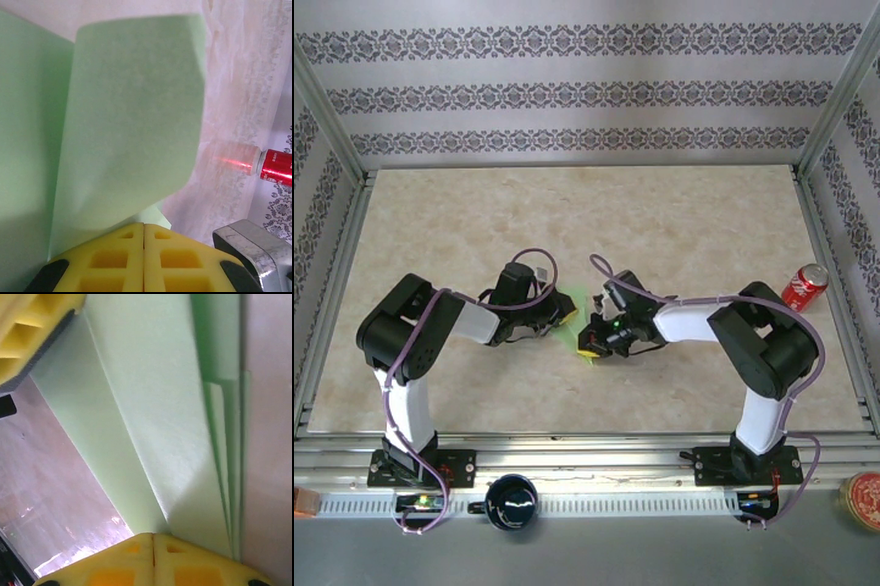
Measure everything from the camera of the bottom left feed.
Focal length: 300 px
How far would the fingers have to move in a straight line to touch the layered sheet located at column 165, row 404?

approx. 48 mm

